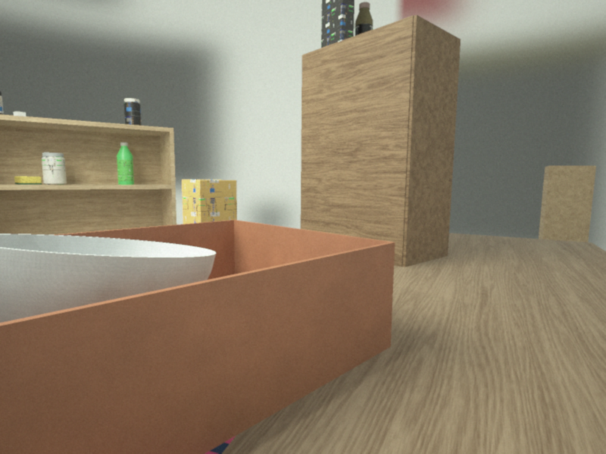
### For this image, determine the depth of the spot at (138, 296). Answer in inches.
About 8.4 in.

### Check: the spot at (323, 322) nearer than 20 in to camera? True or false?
true

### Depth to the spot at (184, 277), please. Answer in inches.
About 11.1 in.

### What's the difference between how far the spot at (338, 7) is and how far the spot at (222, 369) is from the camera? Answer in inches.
I'd say 25.7 in.

